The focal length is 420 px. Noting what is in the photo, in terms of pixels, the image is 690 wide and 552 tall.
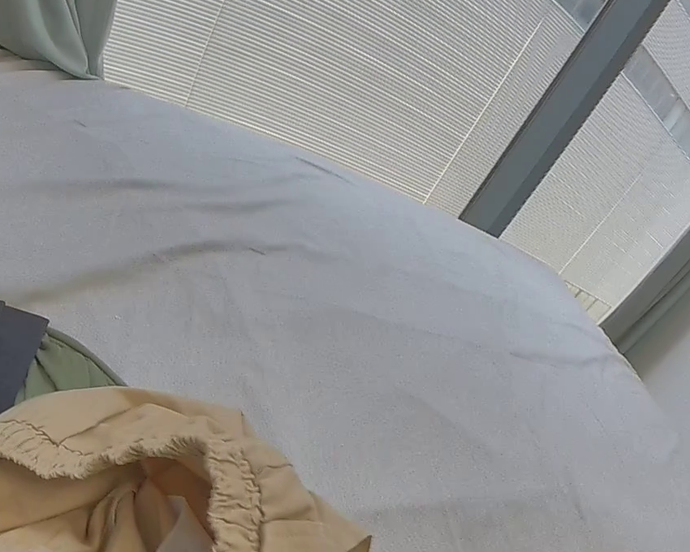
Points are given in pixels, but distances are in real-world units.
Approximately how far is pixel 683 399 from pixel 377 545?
199.2 centimetres

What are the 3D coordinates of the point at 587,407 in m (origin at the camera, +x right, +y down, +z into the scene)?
(0.478, 0.239, 0.726)

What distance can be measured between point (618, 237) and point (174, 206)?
69.98 inches

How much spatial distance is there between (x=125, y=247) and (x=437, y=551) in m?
0.445

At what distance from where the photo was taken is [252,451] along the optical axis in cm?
17.0

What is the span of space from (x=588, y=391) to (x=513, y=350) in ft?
0.746

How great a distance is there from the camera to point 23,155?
0.484 m

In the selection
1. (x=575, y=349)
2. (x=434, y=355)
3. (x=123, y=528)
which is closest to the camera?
(x=123, y=528)

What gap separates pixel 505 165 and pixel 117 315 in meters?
1.399

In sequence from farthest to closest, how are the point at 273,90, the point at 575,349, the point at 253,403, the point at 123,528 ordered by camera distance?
the point at 273,90
the point at 575,349
the point at 253,403
the point at 123,528

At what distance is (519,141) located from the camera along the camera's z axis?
1403 mm

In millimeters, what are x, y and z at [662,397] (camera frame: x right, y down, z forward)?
(1492, 501, 1620)

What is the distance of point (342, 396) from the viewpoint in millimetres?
421

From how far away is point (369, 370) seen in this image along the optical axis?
0.480 meters

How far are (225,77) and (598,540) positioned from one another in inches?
52.48

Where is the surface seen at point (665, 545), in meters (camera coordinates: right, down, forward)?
(0.524, 0.403, 0.480)

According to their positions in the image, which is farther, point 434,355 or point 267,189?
point 267,189

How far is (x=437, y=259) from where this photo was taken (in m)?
0.921

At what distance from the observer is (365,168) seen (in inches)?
54.60

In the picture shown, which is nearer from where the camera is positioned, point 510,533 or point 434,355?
point 510,533

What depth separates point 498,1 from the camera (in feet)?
3.761

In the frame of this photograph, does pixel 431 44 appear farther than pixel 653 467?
Yes

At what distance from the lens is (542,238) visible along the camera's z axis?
5.118 feet
